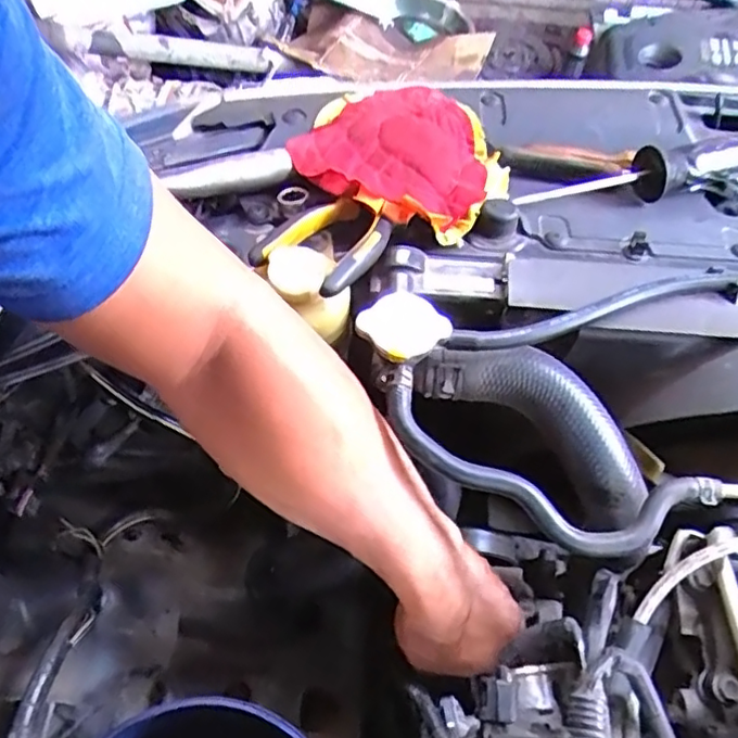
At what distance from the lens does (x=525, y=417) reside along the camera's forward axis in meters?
0.452

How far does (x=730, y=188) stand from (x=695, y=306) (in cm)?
18.7

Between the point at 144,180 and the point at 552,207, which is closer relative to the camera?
the point at 144,180

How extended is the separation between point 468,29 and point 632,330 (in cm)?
183.3

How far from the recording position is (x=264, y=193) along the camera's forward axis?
524mm

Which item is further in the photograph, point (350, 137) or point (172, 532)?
point (172, 532)

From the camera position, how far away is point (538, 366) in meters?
0.439

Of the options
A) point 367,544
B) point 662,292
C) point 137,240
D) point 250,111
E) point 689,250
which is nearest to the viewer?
point 137,240

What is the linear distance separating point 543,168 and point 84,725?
0.574 meters

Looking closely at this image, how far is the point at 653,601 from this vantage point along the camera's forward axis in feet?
1.246

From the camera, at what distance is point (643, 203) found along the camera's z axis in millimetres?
548

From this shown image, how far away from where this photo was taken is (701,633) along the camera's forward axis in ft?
1.286

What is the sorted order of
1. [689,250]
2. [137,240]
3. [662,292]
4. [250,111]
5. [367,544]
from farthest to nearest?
[250,111] → [689,250] → [662,292] → [367,544] → [137,240]

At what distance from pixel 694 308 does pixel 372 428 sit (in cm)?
24.0

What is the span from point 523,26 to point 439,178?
1.910 metres

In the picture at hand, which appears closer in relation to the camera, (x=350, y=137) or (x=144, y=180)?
(x=144, y=180)

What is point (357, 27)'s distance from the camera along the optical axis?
6.509 feet

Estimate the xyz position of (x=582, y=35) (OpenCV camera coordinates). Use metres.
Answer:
(0.630, -0.986, 1.938)

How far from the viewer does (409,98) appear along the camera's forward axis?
0.591m

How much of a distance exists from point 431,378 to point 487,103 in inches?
12.56

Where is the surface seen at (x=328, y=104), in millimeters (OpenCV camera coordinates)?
(-35, -231, 572)

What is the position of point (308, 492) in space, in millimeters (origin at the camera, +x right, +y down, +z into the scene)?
(-35, 72, 381)

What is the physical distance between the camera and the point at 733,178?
1.855ft
